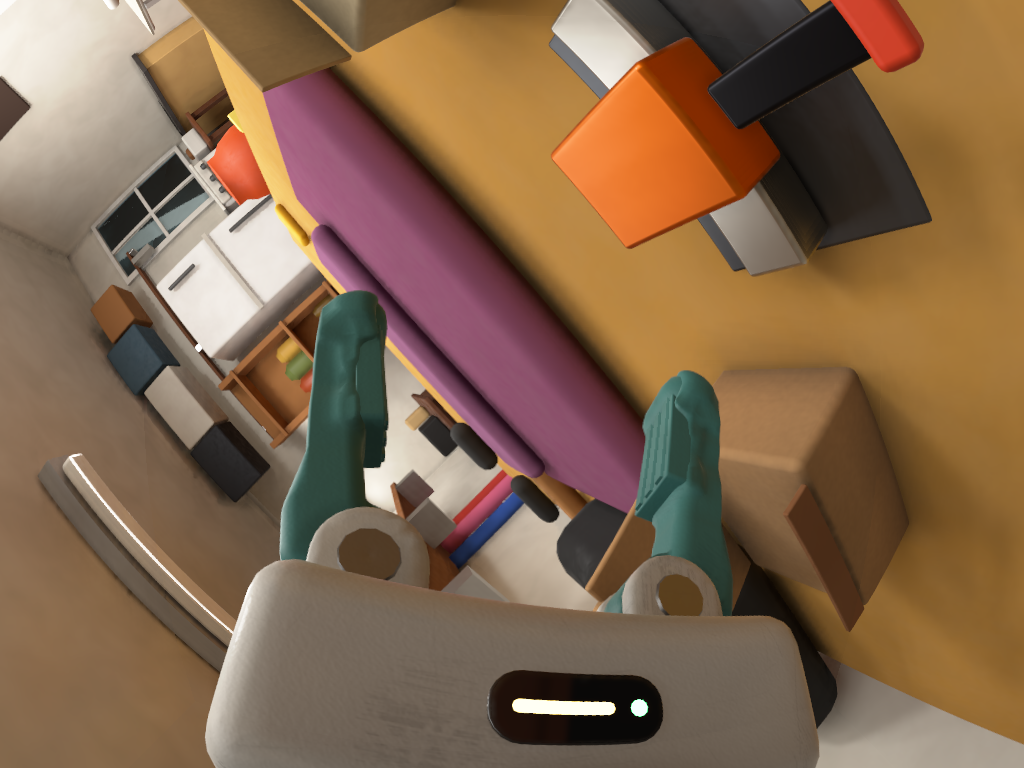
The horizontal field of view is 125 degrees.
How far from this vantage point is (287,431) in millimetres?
3637

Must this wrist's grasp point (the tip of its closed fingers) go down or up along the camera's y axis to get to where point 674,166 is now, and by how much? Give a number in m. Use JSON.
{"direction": "up", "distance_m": 0.068}

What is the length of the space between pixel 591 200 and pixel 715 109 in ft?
0.24

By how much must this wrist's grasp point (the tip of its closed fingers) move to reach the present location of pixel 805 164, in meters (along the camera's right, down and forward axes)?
(0.123, -0.089, 0.037)

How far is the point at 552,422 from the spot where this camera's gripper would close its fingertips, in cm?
46.2

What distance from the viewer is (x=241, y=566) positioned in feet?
9.51

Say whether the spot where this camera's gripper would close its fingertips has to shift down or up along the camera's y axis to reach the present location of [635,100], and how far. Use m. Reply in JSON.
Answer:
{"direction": "up", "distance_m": 0.087}

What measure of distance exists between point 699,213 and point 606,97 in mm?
52

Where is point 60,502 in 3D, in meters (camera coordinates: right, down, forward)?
(-2.269, 0.595, 1.524)

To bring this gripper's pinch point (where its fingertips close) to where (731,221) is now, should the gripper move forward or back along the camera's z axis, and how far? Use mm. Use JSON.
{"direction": "forward", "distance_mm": 60}

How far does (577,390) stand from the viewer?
473 millimetres

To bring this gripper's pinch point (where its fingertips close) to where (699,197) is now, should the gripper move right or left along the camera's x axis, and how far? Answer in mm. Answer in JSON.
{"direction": "right", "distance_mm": 61}

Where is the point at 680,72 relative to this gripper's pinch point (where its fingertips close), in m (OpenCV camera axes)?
(0.051, -0.095, -0.001)

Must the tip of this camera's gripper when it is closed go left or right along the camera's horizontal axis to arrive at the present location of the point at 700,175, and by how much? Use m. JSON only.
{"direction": "right", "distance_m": 0.059}

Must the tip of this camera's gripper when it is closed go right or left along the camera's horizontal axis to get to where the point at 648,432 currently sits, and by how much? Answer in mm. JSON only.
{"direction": "right", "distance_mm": 33}

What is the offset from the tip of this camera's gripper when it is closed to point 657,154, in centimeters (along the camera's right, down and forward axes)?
(4.6, -7.3, 2.0)

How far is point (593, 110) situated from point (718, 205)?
5.6 cm

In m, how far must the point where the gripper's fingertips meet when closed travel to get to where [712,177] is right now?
0.09

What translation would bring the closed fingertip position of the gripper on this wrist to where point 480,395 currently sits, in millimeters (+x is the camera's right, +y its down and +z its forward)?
(-58, 25, 685)

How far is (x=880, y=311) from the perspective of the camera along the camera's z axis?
179mm
